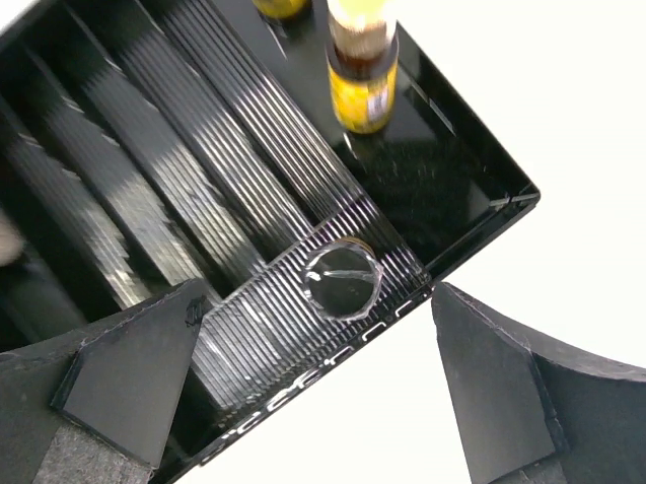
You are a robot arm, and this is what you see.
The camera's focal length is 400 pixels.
| depth reading for the point at (308, 180) (cm) | 30.5 |
| the point at (50, 56) camera distance (cm) | 30.1 |
| the point at (26, 277) depth (cm) | 33.2 |
| greater camera distance (the point at (572, 259), the point at (126, 328)) | point at (572, 259) |
| 3D dist the point at (308, 180) to the point at (26, 277) (cm) | 24.9 |
| Euclidean distance the point at (480, 379) to the point at (50, 56) (cm) | 36.3 |
